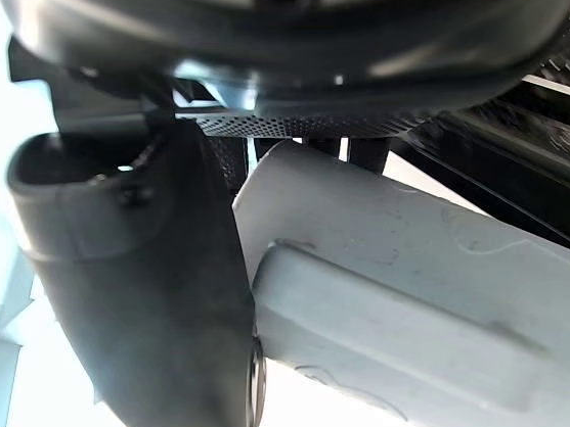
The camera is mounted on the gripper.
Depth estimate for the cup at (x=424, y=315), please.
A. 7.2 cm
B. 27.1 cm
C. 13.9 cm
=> A.
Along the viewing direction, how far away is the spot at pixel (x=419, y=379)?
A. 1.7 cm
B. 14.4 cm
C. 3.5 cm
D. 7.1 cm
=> D.
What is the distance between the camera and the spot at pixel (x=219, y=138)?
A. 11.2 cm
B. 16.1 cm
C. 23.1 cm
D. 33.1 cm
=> A.
